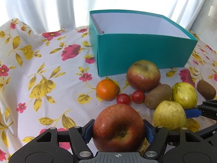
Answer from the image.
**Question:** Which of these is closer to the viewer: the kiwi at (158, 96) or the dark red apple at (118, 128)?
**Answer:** The dark red apple

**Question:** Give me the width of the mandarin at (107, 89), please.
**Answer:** About 0.043 m

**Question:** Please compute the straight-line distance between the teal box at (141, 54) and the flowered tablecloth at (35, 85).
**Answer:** About 0.271 m

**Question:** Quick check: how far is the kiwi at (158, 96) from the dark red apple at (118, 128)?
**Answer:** About 0.123 m

